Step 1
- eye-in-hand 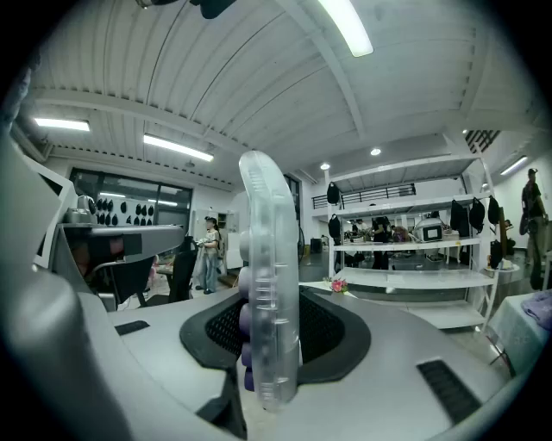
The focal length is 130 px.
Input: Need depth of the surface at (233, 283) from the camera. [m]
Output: roughly 2.69 m
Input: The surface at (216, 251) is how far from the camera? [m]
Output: roughly 2.46 m
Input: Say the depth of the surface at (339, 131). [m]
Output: roughly 1.81 m
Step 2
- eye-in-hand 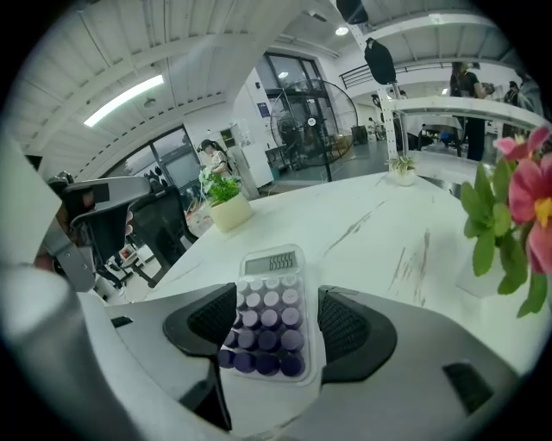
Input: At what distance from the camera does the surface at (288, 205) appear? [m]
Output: roughly 0.36 m
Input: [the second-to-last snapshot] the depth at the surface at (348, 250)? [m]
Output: roughly 1.31 m
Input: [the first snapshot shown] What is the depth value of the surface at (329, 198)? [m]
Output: roughly 1.47 m
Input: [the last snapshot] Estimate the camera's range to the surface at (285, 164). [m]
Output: roughly 3.77 m
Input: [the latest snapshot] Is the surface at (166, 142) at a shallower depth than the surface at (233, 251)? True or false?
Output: false
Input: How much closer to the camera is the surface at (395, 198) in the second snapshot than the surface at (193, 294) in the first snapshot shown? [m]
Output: 1.90 m
